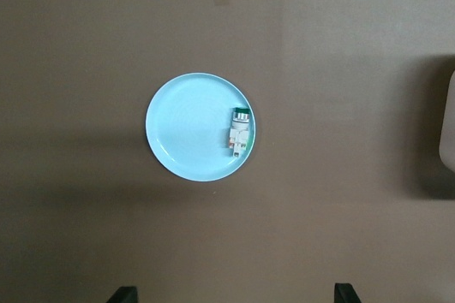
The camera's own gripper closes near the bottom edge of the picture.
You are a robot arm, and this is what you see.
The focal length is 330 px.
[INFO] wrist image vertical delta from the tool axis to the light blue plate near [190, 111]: 12.1 centimeters up.
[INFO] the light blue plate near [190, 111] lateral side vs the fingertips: Left.
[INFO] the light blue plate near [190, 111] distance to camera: 56.6 centimeters.
